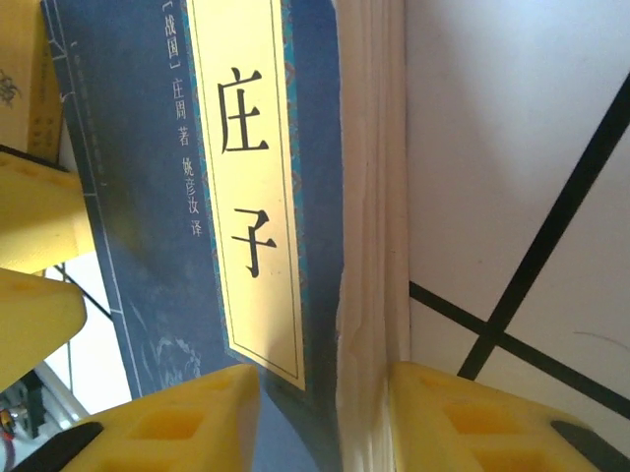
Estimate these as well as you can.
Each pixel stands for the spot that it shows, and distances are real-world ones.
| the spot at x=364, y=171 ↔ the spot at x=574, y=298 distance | 5 cm |
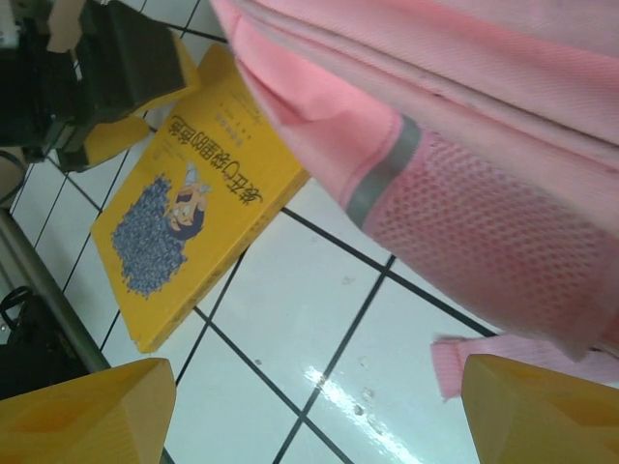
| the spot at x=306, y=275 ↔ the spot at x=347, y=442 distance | 10 cm |
